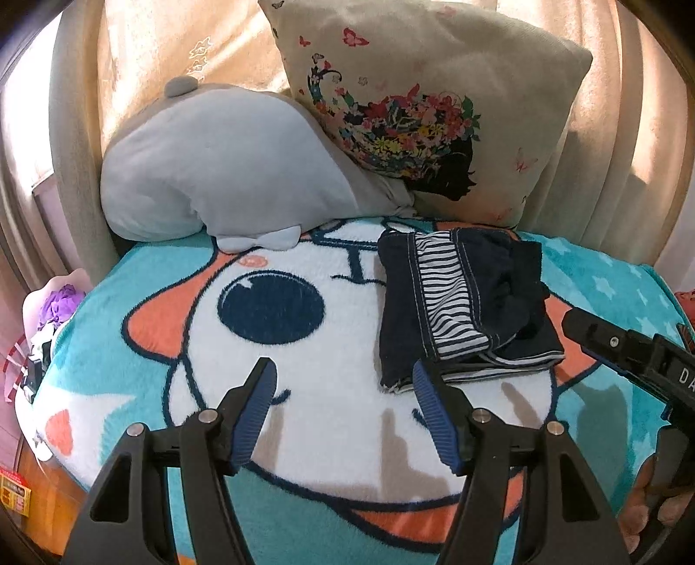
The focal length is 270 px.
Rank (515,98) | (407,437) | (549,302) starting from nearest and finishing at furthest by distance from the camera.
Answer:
(407,437) < (515,98) < (549,302)

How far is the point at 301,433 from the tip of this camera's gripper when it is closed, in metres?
0.064

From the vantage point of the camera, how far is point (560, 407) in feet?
0.492

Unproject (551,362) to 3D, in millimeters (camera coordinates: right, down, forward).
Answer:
(172, 58, 169)

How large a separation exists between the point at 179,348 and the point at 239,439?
161 millimetres

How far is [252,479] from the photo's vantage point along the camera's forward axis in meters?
0.125

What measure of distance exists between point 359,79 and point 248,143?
129mm

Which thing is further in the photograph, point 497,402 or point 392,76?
point 392,76

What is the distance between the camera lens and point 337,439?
0.149 m

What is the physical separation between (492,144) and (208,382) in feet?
1.131

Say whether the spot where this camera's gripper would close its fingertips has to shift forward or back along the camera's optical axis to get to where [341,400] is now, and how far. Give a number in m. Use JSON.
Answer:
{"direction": "forward", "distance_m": 0.038}

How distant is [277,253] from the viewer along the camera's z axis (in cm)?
28.9

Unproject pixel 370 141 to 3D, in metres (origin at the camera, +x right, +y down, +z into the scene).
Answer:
(0.027, -0.165, 0.257)

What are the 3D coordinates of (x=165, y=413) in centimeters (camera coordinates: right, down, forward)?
(-13.1, 8.8, 14.8)

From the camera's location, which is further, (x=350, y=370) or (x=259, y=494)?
(x=350, y=370)

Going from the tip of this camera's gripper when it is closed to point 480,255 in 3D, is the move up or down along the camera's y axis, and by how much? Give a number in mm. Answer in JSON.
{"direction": "up", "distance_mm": 64}

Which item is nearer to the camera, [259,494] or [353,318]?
[259,494]

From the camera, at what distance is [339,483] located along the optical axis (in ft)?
0.420

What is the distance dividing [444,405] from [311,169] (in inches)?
10.19

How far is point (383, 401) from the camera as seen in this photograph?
16.8 cm

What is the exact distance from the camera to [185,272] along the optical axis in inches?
10.35

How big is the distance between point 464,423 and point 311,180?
0.267m

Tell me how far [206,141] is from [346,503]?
12.97 inches

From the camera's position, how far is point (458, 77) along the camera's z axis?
0.171 m

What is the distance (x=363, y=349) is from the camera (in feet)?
0.656

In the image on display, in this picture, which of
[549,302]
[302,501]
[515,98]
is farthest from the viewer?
[549,302]

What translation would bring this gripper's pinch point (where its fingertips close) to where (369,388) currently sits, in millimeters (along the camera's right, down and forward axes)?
(17, 31, 45)
